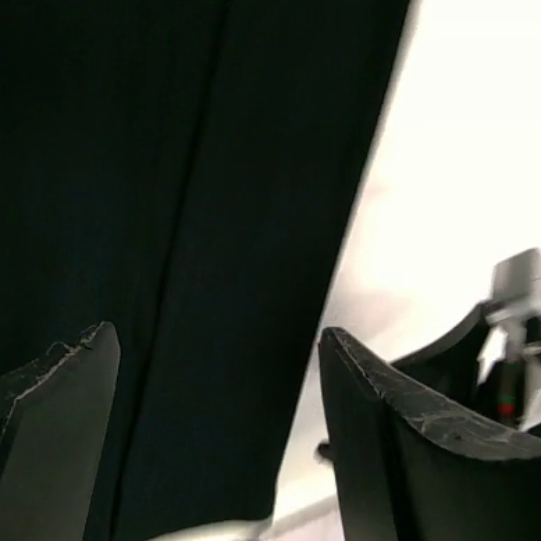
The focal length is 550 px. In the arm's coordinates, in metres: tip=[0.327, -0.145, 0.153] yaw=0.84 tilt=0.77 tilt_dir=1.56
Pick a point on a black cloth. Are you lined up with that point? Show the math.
Black cloth: at (84, 131)
Going straight down, the gripper lands at: (62, 224)
Gap right in the image ≈ 0.013 m
Gap up in the image ≈ 0.040 m
Image right, in the arm's axes = (cos(yaw), sin(yaw)) = (cos(0.84), sin(0.84)) = (0.667, 0.745)
Image up, in the arm's axes = (-sin(yaw), cos(yaw)) = (-0.745, 0.667)
Move = gap right × image right + gap up × image up = 0.013 × (0.667, 0.745) + 0.040 × (-0.745, 0.667) = (-0.021, 0.036) m
New position = tip + move = (0.327, -0.145) + (-0.021, 0.036) = (0.306, -0.109) m
Length of the move = √((-0.021)² + 0.036²) = 0.042 m
Lined up (within 0.02 m)? 0.042 ≥ 0.02, so no
